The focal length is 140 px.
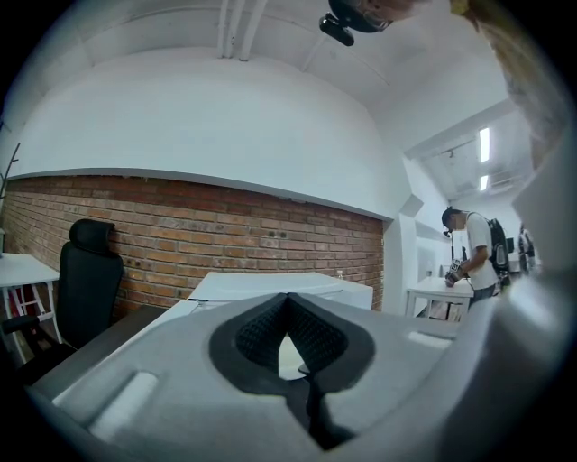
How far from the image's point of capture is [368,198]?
3.221 ft

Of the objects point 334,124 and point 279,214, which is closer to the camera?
point 279,214

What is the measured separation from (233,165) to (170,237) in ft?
1.636

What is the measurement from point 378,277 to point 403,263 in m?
0.266

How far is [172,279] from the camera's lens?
0.556m

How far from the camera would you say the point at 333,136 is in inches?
37.21

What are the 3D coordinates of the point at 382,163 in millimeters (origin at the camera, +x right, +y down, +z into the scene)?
(993, -694, 1192)

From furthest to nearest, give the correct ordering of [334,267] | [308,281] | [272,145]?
[334,267]
[272,145]
[308,281]

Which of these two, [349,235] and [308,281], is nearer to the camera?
[308,281]

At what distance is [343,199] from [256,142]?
0.651 meters

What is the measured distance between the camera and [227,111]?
64.7cm

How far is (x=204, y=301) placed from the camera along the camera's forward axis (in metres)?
0.203

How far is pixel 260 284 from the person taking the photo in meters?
0.346

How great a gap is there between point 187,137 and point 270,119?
0.517 m

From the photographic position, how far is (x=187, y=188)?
64.0 cm

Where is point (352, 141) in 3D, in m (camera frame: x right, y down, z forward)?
(0.569, -0.795, 1.038)

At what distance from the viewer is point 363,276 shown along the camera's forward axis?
104.0 centimetres

